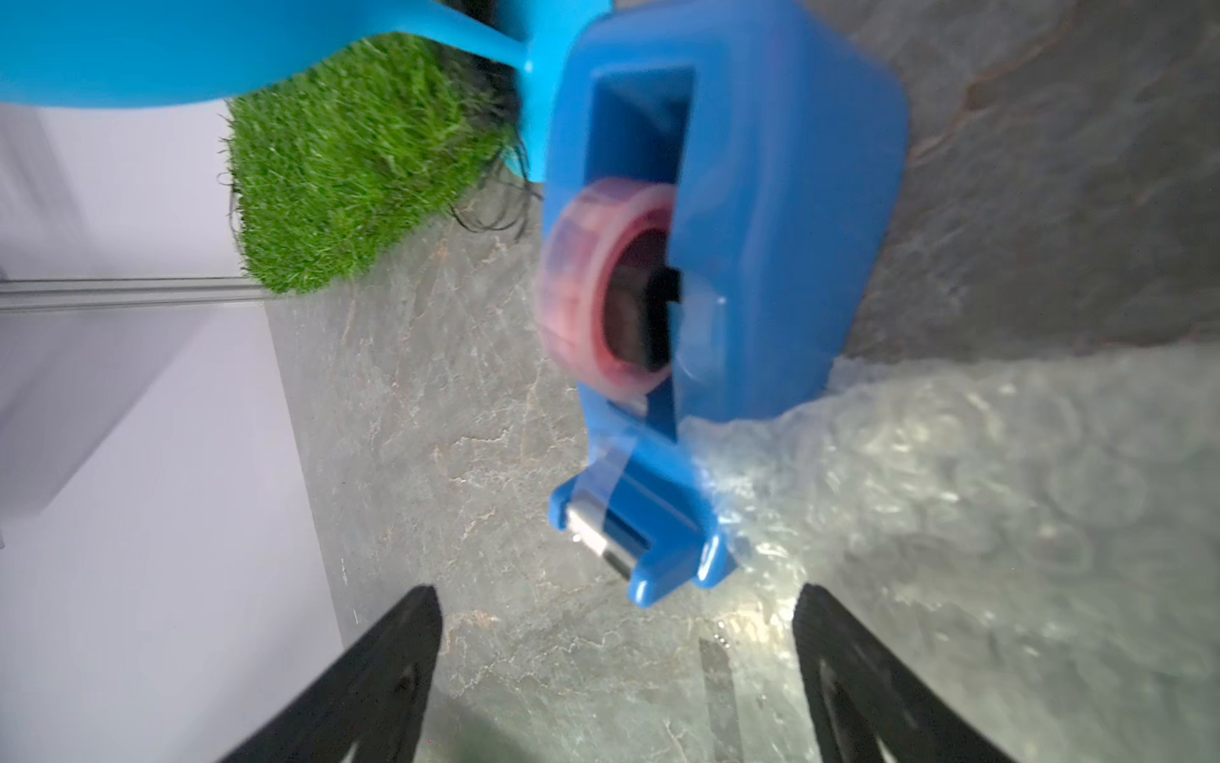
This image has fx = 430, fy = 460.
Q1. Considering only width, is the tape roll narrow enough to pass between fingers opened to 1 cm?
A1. no

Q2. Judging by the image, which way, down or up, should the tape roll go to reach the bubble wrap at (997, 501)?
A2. down

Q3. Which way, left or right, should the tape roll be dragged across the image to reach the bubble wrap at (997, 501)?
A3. right

